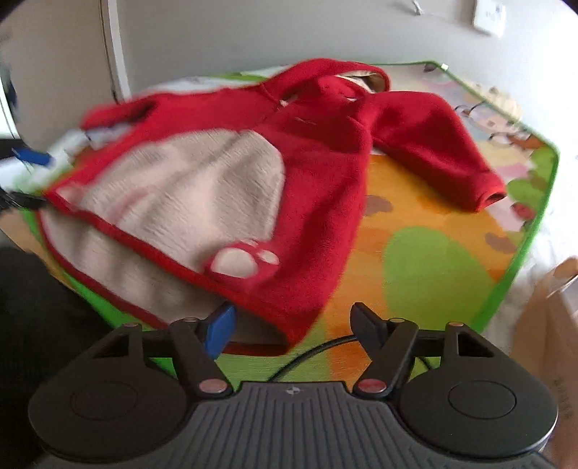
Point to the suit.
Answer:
(324,173)

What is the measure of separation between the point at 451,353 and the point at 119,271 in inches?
8.50

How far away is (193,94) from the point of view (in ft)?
1.373

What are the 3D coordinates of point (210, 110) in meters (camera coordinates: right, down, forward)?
(-0.130, -0.219, 0.384)

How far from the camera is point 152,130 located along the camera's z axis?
33.2 cm

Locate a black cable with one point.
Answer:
(306, 356)

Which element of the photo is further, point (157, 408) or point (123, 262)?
point (123, 262)

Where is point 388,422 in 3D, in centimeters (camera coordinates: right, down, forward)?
(2.0, 3.6, 4.5)

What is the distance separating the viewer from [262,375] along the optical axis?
0.156 m

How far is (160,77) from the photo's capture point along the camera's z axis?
3.863 ft

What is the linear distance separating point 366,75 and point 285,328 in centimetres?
54.3

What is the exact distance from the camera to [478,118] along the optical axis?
1.547 ft

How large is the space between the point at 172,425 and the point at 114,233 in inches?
7.77

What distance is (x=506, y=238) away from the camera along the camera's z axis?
0.762 feet

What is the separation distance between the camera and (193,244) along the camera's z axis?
0.623 ft

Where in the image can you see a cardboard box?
[542,342]

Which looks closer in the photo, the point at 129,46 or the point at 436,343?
the point at 436,343

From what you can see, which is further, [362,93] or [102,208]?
[362,93]

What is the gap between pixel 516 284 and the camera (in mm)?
190

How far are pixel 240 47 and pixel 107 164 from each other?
3.580 feet
